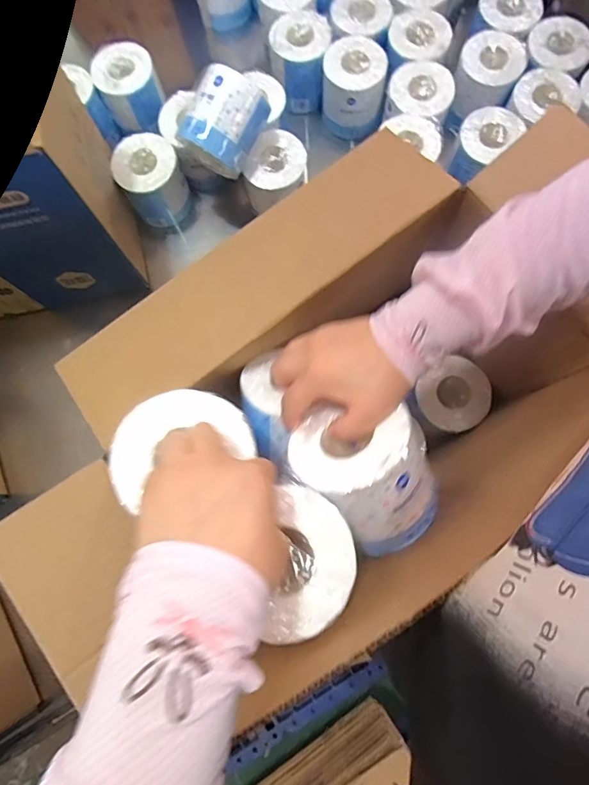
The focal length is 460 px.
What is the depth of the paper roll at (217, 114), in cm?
65.5
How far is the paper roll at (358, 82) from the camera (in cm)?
78.7
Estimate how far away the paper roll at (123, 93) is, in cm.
77.0
